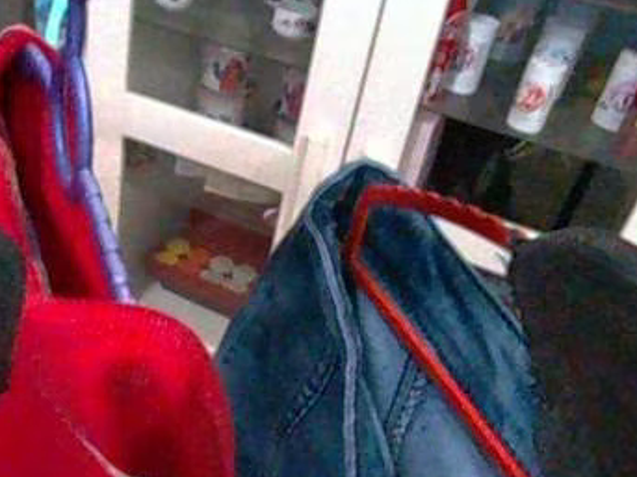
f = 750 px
Okay, pixel x=262, y=103 versus the jeans at x=405, y=476: which one's closer to the camera?
Answer: The jeans at x=405, y=476
Okay, pixel x=218, y=32 versus pixel x=329, y=372: which one's closer to the camera?
Answer: Pixel x=329, y=372
Okay, pixel x=247, y=203 versus pixel x=554, y=260: which one's closer to the camera?
Answer: Pixel x=554, y=260
Okay, pixel x=548, y=297 versus pixel x=294, y=39: which one's closer to the camera?
Answer: Pixel x=548, y=297
